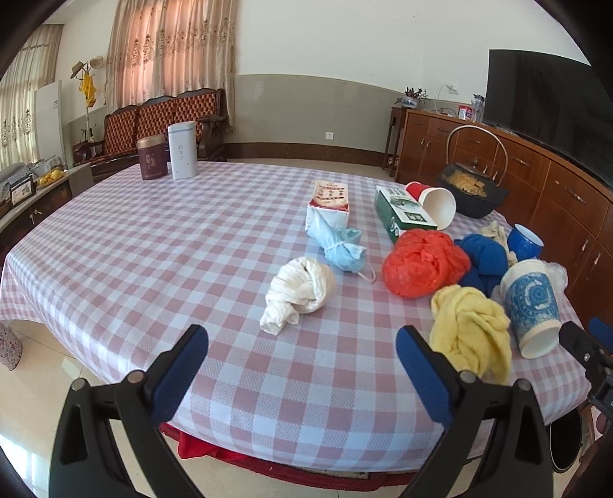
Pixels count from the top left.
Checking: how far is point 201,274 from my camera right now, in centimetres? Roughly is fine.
21cm.
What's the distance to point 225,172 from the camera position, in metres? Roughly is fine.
0.49m.
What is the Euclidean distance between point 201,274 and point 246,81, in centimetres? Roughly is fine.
258cm.
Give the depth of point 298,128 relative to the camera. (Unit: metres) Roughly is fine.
2.25m.
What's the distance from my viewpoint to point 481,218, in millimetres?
395mm.
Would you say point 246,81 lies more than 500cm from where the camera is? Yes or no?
No.
